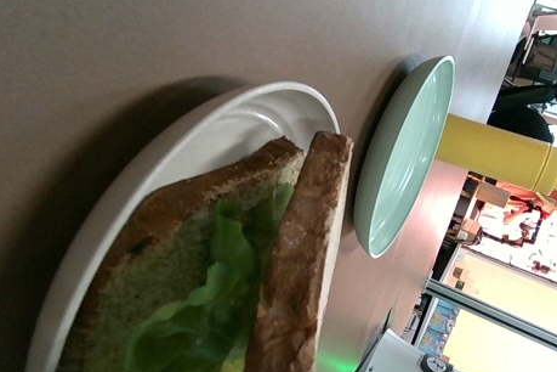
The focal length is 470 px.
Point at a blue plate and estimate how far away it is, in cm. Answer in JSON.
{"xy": [421, 128], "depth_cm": 50.6}
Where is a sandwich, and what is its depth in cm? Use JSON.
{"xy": [208, 292], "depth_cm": 17.5}
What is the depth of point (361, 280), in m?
0.582
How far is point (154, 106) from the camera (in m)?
0.161
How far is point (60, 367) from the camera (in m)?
0.141
